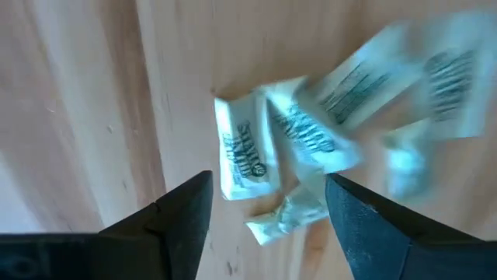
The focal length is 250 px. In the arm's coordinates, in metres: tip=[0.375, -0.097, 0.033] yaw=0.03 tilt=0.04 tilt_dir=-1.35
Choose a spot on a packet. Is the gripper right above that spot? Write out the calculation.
Packet: pixel (247, 152)
Going straight down, the gripper lands at: (268, 156)
Error right in the image ≈ -0.012 m
Error up in the image ≈ 0.003 m
Image right, in the arm's axes = (cos(yaw), sin(yaw)) = (cos(0.03), sin(0.03)) = (1.000, 0.030)
Image up, in the arm's axes = (-sin(yaw), cos(yaw)) = (-0.030, 1.000)
Move = error right * image right + error up * image up = -0.012 * (1.000, 0.030) + 0.003 * (-0.030, 1.000) = (-0.012, 0.003) m
Target = tip + move = (0.375, -0.097) + (-0.012, 0.003) = (0.363, -0.094) m
Distance to move = sqrt((-0.012)^2 + 0.003^2) = 0.012 m
Lined up (within 0.02 m)? 0.012 < 0.02, so yes
